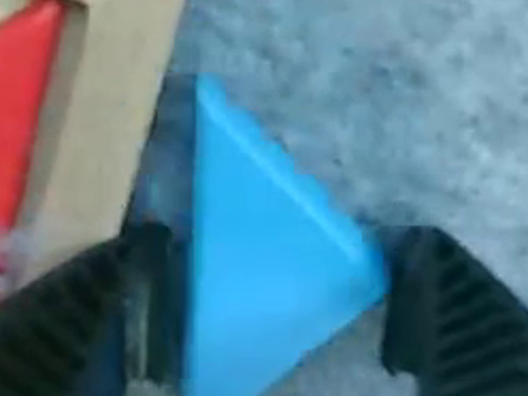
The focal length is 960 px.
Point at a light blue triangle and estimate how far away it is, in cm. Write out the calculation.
Pixel: (284, 269)
Edges: (190, 257), (384, 266)
Size in the image = sqrt((384 - 190)**2 + (266 - 257)**2) = 194 px
Real size ~ 2.2 cm
Distance from the camera = focal length * real size / size in the image = 960 * 2.2 / 194 = 10.9 cm
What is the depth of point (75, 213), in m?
0.111
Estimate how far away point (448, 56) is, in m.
0.111
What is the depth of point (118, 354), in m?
0.107
